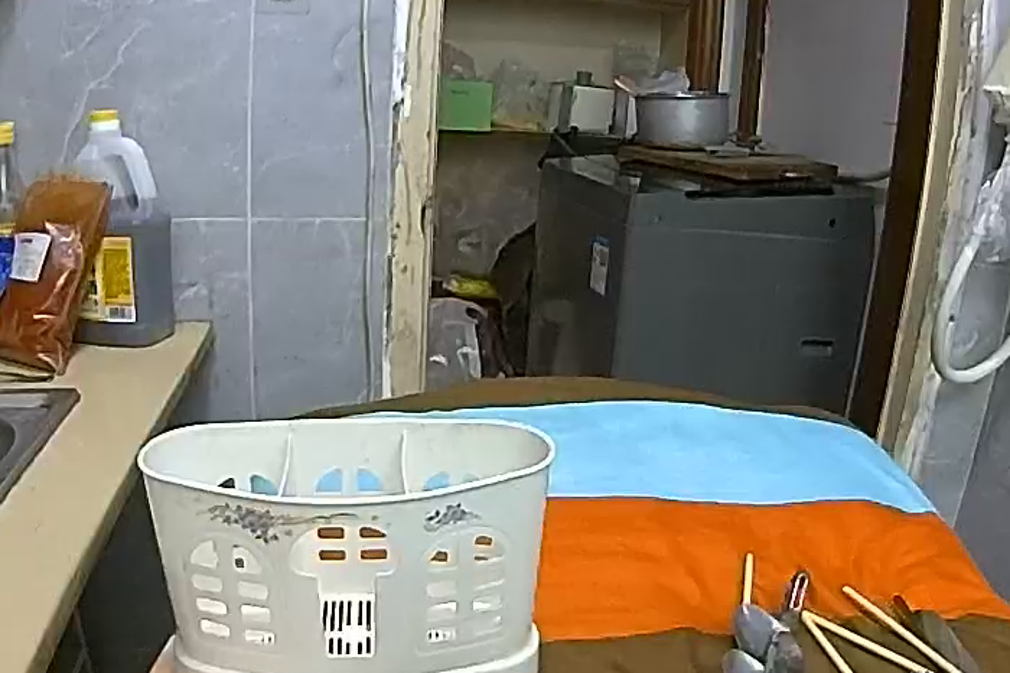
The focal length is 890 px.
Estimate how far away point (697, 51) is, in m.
2.03
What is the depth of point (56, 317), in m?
0.81
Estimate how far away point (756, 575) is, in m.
0.55
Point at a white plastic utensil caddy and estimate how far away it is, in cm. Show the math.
Pixel: (364, 555)
Edge pixels: (163, 564), (537, 559)
Span in pixels = √((537 − 163)² + (564 − 559)²) = 374 px
True span ≈ 17.2 cm
Distance from the camera = focal length × true span / span in pixels = 890 × 17.2 / 374 = 40.9 cm
